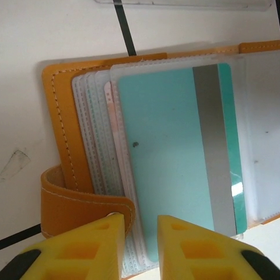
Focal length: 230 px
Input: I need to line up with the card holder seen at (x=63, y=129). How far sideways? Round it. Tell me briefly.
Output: Approximately 0.03 meters to the left.
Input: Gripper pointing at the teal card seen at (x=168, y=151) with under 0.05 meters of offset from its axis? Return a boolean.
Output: true
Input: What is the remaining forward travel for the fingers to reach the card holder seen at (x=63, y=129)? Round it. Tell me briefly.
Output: Approx. 0.02 meters.
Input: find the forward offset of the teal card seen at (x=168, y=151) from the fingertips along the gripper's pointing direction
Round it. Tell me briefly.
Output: 0.02 meters.
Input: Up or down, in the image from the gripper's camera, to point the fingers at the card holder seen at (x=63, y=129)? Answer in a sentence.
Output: The gripper should go up.
